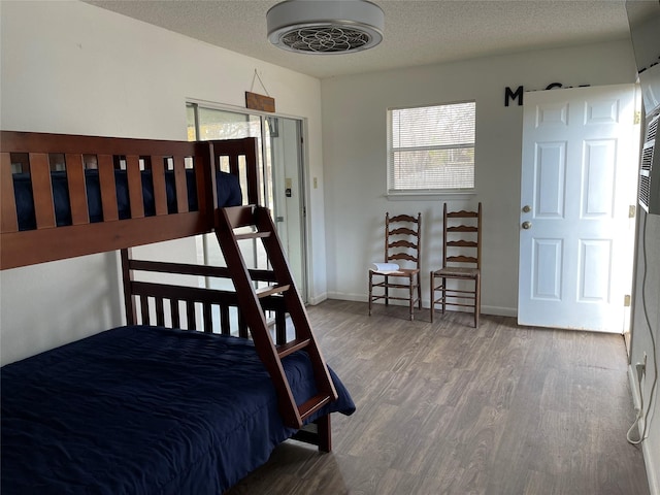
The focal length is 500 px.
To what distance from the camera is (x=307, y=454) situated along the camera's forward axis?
2473 millimetres

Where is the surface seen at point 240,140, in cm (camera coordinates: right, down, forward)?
(-41, -49, 229)

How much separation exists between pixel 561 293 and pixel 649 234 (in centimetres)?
155

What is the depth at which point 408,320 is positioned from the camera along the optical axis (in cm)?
458

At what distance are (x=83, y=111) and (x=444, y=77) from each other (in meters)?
3.12

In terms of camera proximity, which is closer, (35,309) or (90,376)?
(90,376)

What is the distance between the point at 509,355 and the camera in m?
3.66

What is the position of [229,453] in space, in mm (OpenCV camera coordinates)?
(-378, 774, 1886)

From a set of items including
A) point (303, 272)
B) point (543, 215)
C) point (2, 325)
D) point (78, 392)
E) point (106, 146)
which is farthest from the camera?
point (303, 272)

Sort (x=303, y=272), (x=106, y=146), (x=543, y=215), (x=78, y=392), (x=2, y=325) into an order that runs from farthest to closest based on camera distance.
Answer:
(x=303, y=272) → (x=543, y=215) → (x=2, y=325) → (x=78, y=392) → (x=106, y=146)

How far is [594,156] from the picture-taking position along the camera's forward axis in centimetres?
390

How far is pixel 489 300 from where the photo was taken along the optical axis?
4.71 m

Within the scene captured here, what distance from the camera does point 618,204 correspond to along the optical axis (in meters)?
3.90

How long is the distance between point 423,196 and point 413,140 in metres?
0.56

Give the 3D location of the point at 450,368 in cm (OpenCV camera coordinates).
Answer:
(83, 83, 344)

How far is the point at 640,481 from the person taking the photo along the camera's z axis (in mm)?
2156

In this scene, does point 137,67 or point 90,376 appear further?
point 137,67

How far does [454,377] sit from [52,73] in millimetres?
2971

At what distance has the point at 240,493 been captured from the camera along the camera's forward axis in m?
2.19

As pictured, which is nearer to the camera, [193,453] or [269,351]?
[193,453]

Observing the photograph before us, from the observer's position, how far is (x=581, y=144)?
393 cm

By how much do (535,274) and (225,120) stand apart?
2.85 m

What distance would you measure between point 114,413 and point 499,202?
3.67m
